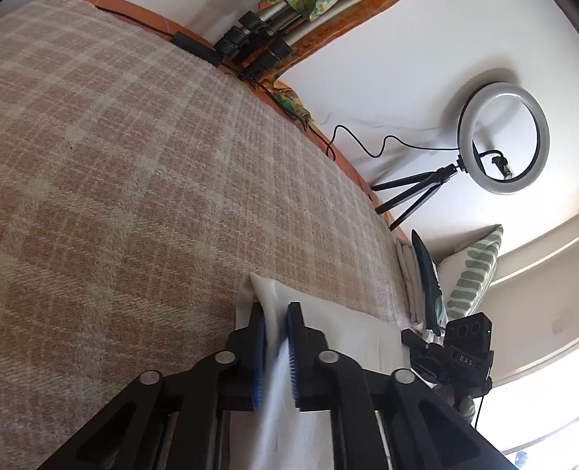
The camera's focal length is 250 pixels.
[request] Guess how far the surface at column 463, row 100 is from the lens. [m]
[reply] The surface at column 463, row 100 is at a depth of 0.328 metres.
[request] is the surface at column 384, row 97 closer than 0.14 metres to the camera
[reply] No.
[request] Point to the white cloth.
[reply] column 345, row 333
